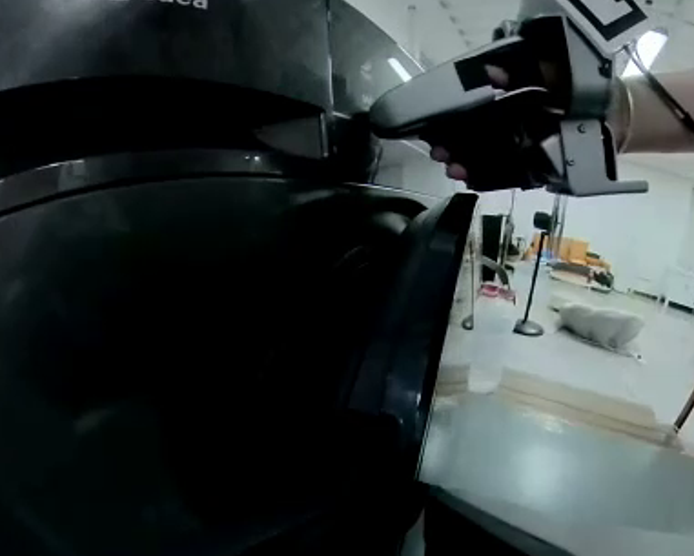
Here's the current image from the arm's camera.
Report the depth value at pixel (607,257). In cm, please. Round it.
~457 cm
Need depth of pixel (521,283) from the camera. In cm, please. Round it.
~404 cm
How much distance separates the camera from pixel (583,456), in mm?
~740 mm
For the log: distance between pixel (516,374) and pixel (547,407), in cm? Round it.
~35 cm
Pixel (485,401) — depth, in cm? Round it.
~111 cm
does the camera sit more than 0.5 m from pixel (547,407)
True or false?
true
